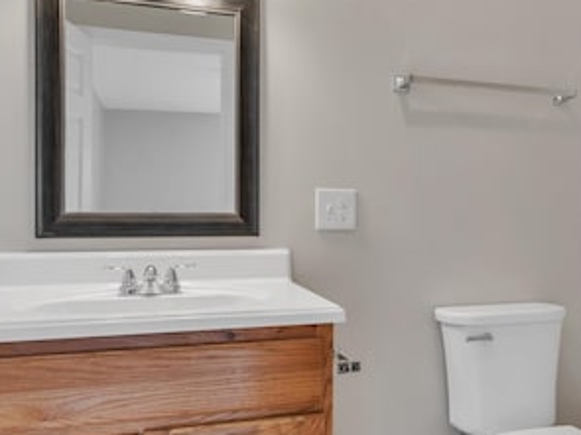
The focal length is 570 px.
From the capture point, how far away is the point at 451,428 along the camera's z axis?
1.75 m

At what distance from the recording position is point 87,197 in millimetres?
1561

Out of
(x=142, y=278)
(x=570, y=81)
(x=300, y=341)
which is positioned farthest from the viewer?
(x=570, y=81)

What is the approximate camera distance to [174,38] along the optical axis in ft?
5.28

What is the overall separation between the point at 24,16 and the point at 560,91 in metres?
1.59

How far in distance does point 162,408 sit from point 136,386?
62mm

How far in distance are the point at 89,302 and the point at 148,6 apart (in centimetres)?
79

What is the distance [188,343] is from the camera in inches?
43.0

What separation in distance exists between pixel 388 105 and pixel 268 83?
1.20 ft

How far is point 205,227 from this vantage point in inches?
63.1

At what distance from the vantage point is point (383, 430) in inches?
67.1

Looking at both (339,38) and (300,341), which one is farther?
(339,38)

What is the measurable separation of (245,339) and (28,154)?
0.81m

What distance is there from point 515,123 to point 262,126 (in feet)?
2.70

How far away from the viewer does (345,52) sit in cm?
168

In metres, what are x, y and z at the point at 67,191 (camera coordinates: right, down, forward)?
(-0.56, -0.07, 1.55)

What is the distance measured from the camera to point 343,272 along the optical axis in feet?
5.52

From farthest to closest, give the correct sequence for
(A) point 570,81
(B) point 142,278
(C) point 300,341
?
(A) point 570,81 → (B) point 142,278 → (C) point 300,341

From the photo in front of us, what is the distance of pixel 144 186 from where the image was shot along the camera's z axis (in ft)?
5.21

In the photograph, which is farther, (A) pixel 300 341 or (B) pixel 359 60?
(B) pixel 359 60

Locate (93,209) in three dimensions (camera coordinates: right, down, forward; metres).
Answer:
(-0.50, -0.02, 1.56)

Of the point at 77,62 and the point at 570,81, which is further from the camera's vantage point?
the point at 570,81

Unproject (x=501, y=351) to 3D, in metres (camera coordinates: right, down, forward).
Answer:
(0.62, 0.39, 1.62)
